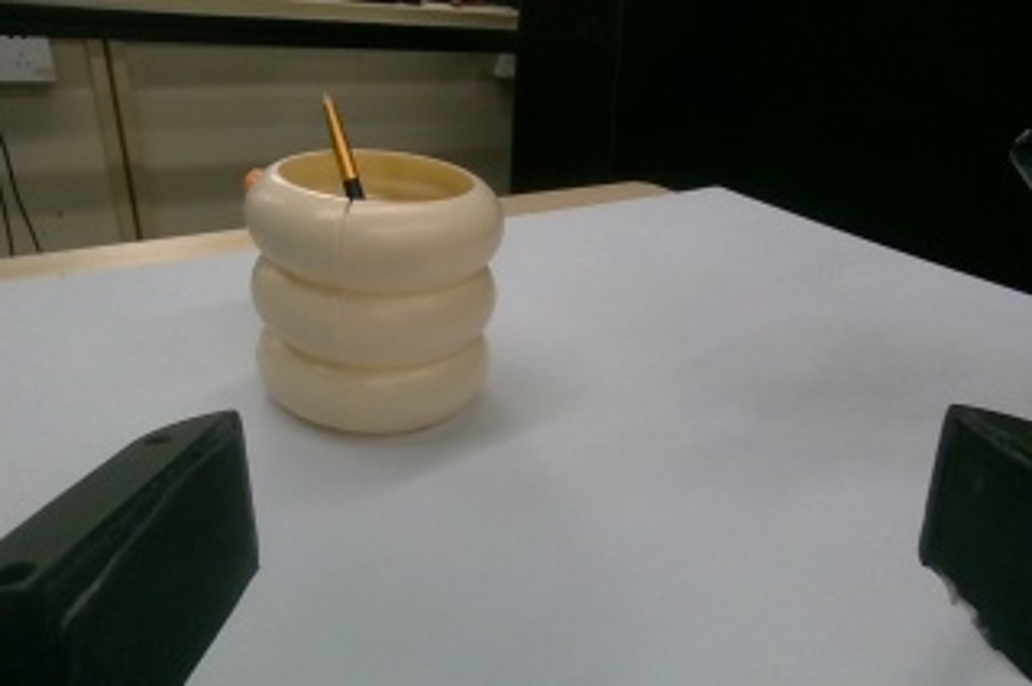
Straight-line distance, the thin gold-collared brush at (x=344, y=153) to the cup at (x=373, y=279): 8.1 cm.
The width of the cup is 9.5 cm.
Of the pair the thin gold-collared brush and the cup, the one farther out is the thin gold-collared brush.
